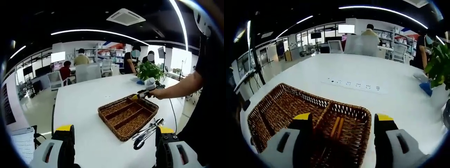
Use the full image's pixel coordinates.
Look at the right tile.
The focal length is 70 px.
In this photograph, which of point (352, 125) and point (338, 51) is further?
point (338, 51)

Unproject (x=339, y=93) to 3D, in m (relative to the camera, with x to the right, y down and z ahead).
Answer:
(-0.008, 0.043, 0.270)

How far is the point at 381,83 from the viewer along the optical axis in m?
0.31

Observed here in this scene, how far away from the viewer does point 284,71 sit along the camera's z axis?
475 mm

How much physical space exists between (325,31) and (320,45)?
1439 millimetres

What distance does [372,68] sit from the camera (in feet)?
1.52

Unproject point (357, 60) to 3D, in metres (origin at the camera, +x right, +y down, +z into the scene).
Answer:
(0.136, -0.180, 0.600)

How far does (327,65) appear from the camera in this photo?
509mm

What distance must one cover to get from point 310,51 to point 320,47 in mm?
1209

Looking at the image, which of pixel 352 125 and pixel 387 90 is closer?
pixel 352 125

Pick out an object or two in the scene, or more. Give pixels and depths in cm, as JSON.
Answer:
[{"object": "basket", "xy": [346, 105], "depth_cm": 16.2}]

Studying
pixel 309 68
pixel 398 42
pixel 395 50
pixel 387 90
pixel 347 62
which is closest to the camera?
pixel 387 90

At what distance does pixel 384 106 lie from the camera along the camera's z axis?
204 mm

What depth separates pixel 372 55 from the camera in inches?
35.99

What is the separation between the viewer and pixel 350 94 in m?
0.27

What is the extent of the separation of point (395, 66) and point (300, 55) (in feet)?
18.23

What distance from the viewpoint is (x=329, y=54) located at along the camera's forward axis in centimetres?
82.2

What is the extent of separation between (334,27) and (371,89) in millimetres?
5697
